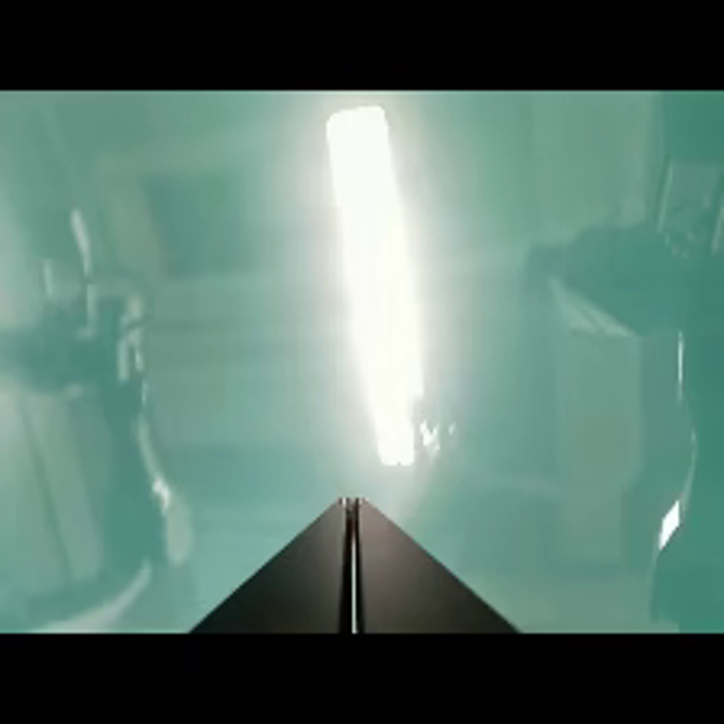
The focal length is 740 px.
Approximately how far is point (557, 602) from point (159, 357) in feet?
0.685

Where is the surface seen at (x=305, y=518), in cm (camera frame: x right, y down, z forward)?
(-0.4, 5.5, 34.9)

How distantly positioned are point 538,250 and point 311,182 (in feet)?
0.300

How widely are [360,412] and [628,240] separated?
0.124m

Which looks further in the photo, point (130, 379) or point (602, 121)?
point (130, 379)

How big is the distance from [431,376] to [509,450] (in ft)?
0.143

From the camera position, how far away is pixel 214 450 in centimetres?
35.5

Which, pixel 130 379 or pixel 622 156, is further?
pixel 130 379

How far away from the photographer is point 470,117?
265 mm

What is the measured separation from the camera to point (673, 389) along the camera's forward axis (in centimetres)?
27.0

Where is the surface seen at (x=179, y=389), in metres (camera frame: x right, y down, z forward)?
(-0.064, -0.006, 0.351)

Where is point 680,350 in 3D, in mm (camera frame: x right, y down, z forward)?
(130, -18, 264)

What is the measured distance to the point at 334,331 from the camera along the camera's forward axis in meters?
0.312

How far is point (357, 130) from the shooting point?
28.0cm

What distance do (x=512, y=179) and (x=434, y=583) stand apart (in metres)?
0.190

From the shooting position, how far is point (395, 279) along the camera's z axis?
0.294 metres

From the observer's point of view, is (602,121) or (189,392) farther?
(189,392)

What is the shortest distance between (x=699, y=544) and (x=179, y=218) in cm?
24.9

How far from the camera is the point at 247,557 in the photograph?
14.55 inches

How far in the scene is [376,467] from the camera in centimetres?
32.6

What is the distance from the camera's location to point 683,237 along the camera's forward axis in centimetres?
25.2
